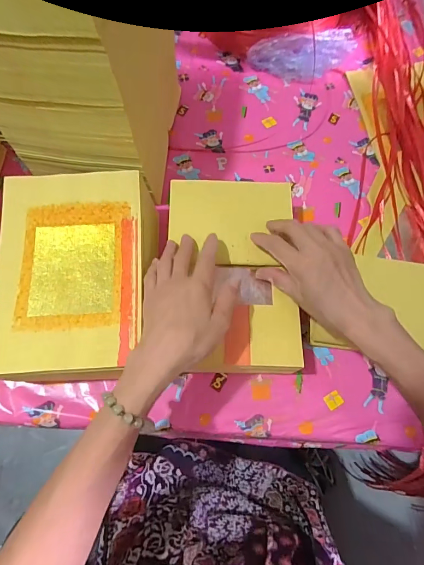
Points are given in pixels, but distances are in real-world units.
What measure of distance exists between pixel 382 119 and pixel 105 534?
2.418ft

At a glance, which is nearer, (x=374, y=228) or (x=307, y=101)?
(x=374, y=228)

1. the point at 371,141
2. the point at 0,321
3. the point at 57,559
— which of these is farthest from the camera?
the point at 371,141

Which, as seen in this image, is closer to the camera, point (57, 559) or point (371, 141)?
point (57, 559)

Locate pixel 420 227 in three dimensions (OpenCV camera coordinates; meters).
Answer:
(0.301, -0.080, 0.510)

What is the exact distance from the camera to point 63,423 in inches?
16.30

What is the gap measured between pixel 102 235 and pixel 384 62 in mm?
536

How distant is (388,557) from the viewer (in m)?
0.685

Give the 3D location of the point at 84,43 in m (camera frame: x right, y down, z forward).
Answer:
(-0.111, -0.208, 0.308)

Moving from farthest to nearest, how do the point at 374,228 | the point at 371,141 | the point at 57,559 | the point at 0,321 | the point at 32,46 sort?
the point at 371,141 → the point at 374,228 → the point at 0,321 → the point at 32,46 → the point at 57,559

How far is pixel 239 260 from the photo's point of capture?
1.385 feet

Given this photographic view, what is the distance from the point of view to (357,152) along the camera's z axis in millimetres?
572

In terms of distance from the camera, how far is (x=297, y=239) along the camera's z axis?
1.242 feet

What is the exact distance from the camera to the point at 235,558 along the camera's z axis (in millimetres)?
393

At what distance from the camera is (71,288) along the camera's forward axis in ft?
1.267

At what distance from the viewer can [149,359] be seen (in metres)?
0.306

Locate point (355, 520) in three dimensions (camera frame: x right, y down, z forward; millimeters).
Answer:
(326, 540, 803)

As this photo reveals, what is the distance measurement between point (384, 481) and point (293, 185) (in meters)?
0.492

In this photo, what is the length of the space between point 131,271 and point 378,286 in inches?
13.16

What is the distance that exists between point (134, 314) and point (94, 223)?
12.2 cm

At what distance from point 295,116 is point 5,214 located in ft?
1.520

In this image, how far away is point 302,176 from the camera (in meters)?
0.549

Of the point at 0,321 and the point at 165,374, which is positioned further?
the point at 0,321
